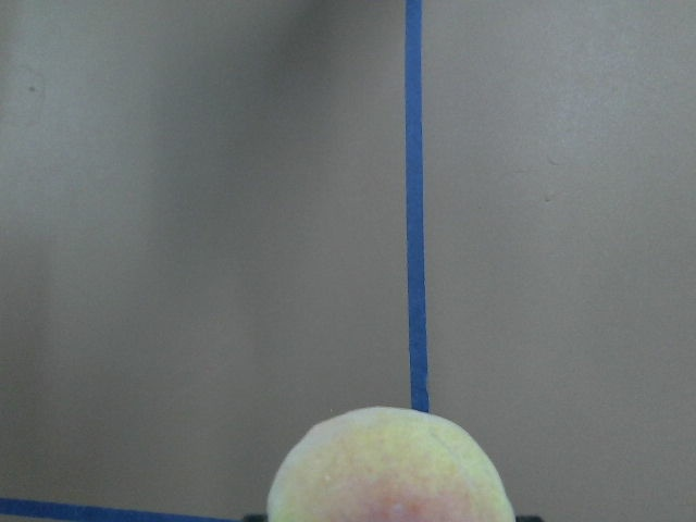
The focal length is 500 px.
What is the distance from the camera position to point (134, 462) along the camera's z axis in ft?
1.01

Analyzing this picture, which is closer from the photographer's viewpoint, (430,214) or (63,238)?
(430,214)

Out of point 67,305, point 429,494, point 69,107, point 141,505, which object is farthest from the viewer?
point 69,107

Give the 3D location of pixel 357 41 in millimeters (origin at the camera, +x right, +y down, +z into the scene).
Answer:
(6, -139, 321)

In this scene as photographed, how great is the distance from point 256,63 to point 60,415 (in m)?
0.26

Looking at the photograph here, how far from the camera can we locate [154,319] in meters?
0.32

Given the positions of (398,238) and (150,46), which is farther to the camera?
(150,46)

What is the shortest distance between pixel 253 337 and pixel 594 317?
7.62 inches

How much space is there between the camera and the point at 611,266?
27.2cm

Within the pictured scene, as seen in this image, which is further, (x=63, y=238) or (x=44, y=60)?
(x=44, y=60)

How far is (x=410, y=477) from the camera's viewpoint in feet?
0.52

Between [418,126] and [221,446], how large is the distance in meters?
0.23

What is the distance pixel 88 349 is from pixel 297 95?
8.40 inches

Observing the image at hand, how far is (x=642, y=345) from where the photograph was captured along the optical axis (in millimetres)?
263

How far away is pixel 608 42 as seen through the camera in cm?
29.0

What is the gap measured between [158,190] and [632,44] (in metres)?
0.30

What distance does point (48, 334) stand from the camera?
1.093 feet

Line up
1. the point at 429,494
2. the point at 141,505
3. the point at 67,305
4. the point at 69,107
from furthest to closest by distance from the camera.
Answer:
1. the point at 69,107
2. the point at 67,305
3. the point at 141,505
4. the point at 429,494

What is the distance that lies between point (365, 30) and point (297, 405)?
23.6 cm

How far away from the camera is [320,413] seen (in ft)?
0.95

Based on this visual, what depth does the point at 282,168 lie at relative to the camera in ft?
1.04

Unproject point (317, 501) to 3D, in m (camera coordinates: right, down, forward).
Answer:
(-0.010, 0.076, 0.157)

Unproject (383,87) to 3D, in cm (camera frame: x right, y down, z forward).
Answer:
(2.2, -10.7, 31.2)
